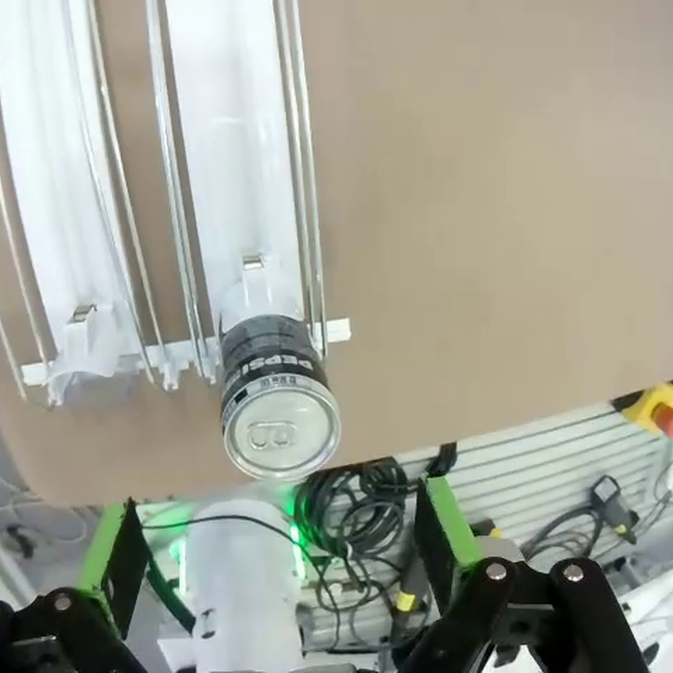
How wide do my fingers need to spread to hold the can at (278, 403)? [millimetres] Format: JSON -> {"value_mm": 52}
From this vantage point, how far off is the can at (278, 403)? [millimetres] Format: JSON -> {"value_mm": 224}
